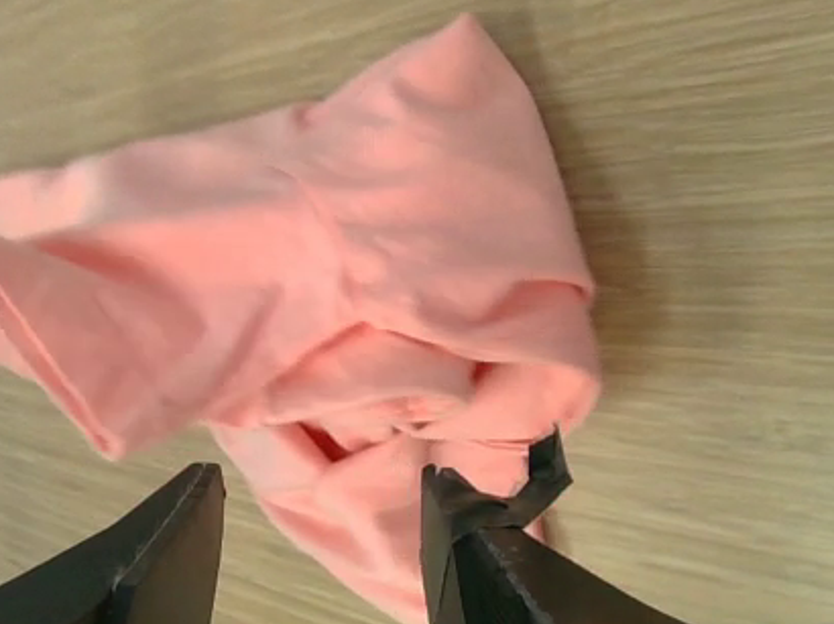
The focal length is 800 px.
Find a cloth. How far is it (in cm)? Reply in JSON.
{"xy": [344, 283], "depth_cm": 28.0}
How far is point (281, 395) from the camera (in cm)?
29.2
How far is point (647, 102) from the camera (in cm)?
27.7
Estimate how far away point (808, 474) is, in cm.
26.2
